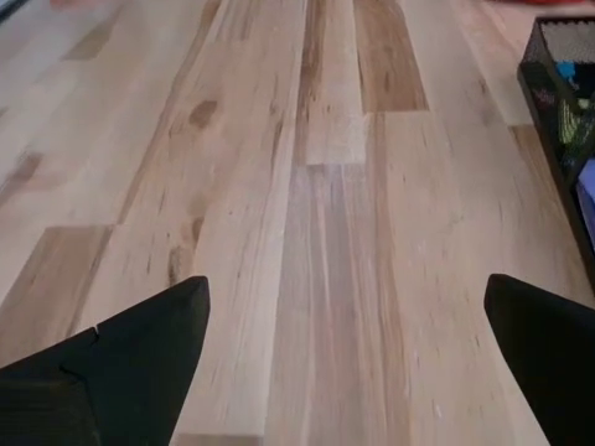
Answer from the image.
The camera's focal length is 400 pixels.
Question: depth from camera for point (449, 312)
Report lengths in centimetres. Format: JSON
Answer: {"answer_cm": 16.7}

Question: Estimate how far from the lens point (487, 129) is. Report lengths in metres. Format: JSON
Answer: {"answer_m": 0.241}

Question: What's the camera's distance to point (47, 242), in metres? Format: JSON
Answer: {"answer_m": 0.218}

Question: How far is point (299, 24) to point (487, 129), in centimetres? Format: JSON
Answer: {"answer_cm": 20.3}

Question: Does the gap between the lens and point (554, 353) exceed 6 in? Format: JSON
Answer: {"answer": false}

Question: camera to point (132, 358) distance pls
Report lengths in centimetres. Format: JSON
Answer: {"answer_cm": 7.1}

